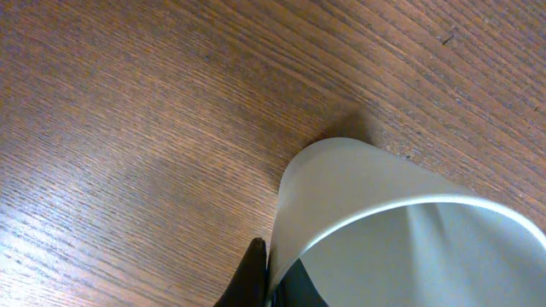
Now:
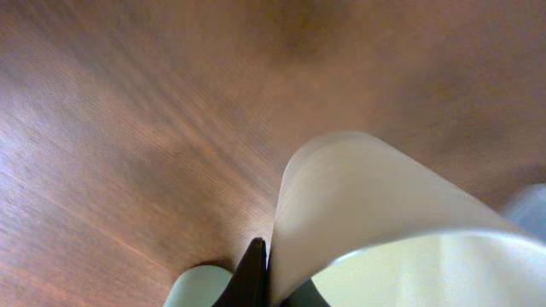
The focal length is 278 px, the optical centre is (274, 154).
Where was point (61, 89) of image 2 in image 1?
out of view
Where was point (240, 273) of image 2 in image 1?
on the gripper
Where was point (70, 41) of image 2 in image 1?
out of view
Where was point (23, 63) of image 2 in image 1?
out of view
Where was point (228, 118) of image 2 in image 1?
[149, 264]
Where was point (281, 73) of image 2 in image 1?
[191, 205]
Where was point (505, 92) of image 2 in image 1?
[500, 146]
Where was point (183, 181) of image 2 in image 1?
out of view
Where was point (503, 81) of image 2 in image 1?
[493, 133]
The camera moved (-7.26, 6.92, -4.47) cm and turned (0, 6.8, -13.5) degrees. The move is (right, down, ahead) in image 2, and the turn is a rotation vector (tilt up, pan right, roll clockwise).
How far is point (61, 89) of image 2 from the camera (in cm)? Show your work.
Match in image 1: out of view, so can't triangulate
Depth by eye ≈ 18.1 cm
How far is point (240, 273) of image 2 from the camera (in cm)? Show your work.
Match in image 1: it moves with the camera, so can't triangulate
Depth by eye ≈ 6.9 cm
